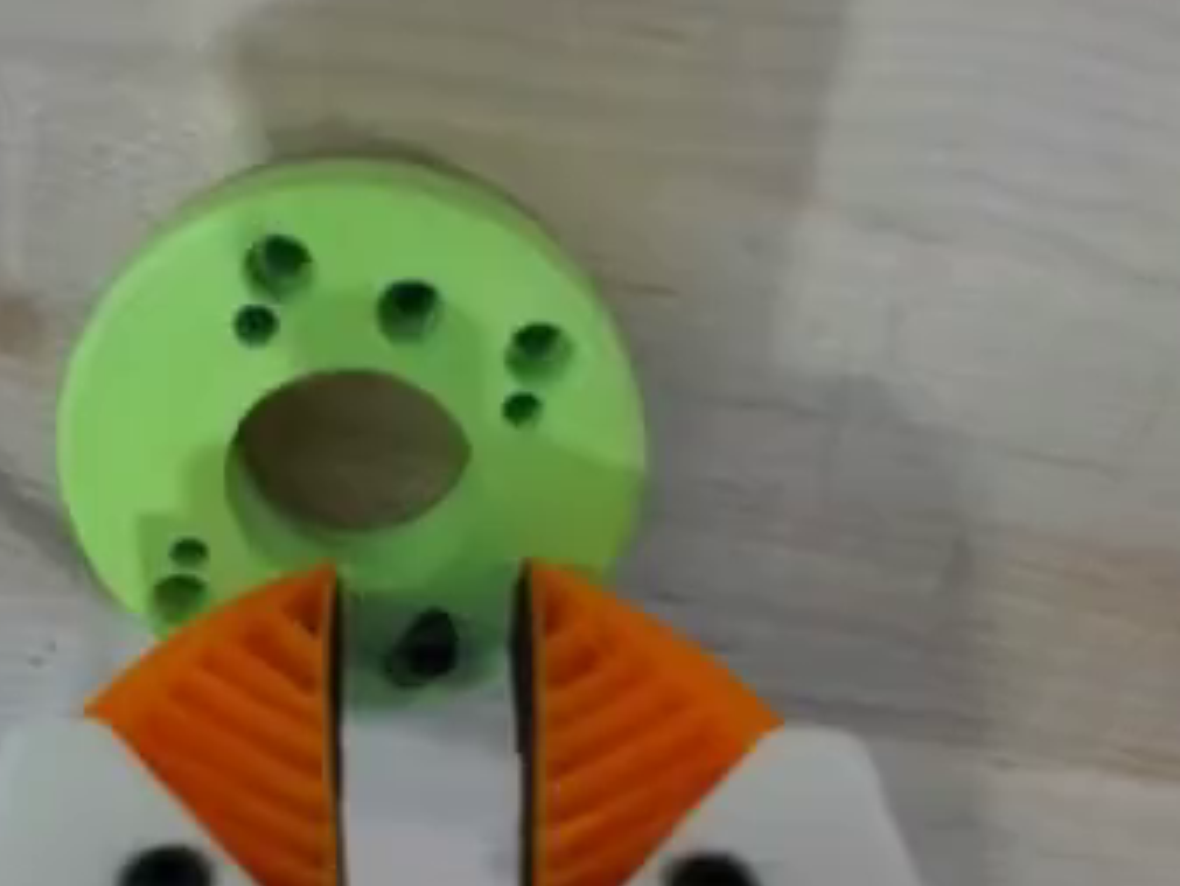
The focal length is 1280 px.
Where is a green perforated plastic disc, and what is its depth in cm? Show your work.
Location: (348, 271)
Endpoints: (86, 329), (635, 509)
Size in pixels = sqrt((635 - 86)^2 + (509 - 329)^2) = 578 px
True size ≈ 8.5 cm
Distance from the camera = focal length * true size / size in pixels = 1280 * 8.5 / 578 = 18.8 cm
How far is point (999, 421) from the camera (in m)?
0.210
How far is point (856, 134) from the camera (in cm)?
18.8
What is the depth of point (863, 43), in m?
0.181
